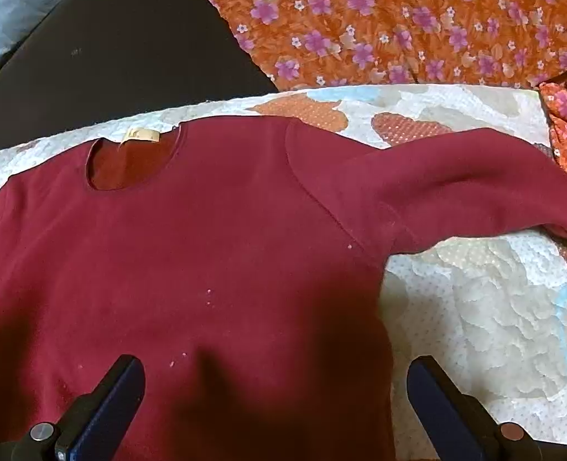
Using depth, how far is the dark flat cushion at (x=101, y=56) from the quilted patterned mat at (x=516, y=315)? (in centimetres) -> 51.9 cm.
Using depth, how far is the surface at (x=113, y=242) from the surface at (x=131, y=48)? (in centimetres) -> 28.6 cm.
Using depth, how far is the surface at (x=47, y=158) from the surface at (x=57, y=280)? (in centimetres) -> 22.2 cm.
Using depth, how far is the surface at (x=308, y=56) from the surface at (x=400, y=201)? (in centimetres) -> 26.9 cm.
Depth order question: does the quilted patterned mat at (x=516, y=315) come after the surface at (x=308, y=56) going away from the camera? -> No.
